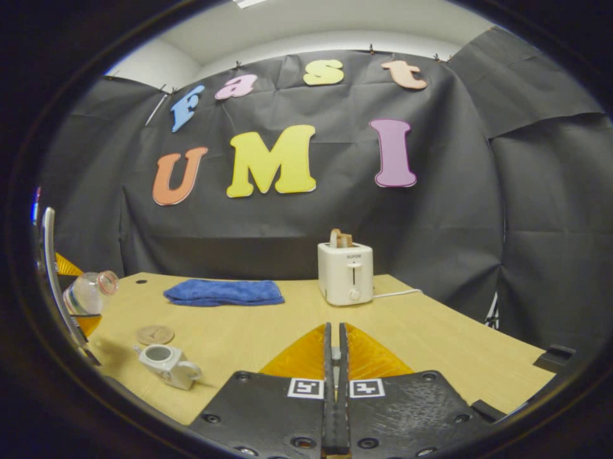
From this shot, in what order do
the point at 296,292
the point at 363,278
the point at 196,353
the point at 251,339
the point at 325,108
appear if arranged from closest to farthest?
the point at 196,353
the point at 251,339
the point at 363,278
the point at 296,292
the point at 325,108

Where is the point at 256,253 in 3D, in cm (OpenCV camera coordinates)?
(-19.6, 10.1, 79.9)

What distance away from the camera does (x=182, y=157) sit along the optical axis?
82.7 cm

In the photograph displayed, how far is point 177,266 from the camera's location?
2.738ft

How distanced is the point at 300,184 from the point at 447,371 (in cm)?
75.1

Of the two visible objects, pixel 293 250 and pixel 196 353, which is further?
pixel 293 250

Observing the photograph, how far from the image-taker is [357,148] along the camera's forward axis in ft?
2.35

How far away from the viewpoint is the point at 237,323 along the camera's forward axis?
42.0cm

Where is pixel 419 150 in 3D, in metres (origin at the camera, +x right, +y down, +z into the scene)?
(0.410, -0.355, 0.664)

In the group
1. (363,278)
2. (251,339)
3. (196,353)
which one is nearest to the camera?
(196,353)

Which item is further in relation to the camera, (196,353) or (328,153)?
(328,153)

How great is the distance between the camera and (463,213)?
2.000ft

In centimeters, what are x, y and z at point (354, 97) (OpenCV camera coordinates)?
(18.0, -65.3, 72.2)

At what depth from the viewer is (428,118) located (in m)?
0.64

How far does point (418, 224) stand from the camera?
2.252 feet

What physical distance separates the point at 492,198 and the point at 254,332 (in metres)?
0.91

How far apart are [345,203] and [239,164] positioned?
470mm

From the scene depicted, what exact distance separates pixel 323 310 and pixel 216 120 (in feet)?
3.39

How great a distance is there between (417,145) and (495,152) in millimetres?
336

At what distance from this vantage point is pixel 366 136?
71.1 cm

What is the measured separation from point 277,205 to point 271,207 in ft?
0.09

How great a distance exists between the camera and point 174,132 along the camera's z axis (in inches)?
32.15

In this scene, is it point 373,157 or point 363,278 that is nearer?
point 363,278
